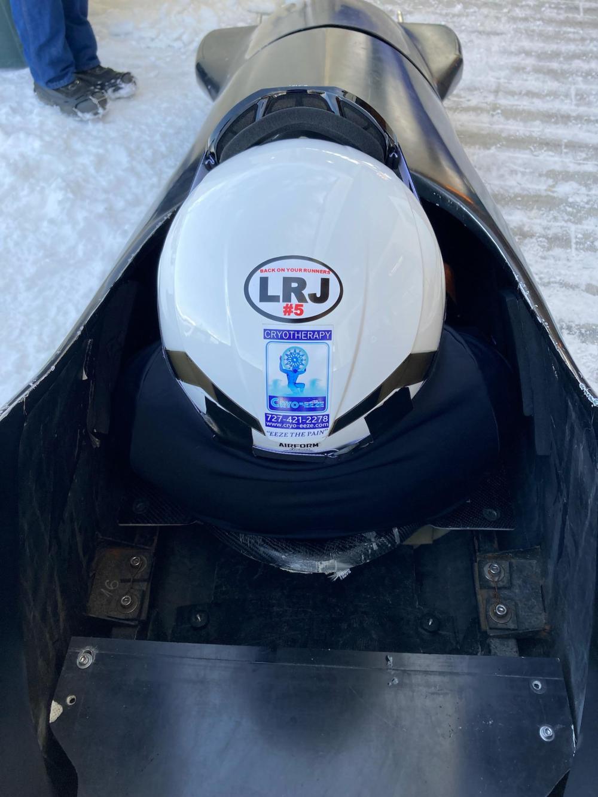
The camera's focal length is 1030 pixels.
The width across the metal bracket located at [510, 593] works out to 0.08m.
The depth at the black racing suit located at [341, 482] is 1.17m.
The z-distance from the camera to the metal bracket located at [510, 593] is 1.28m.
